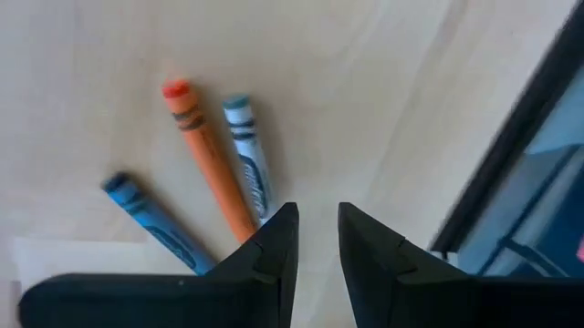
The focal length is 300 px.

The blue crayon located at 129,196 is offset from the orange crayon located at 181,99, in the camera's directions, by 0.9in to the left, 1.2in down and 0.5in forward.
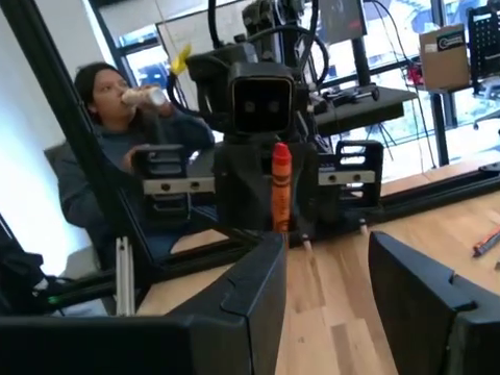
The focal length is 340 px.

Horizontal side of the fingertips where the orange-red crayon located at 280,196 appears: left
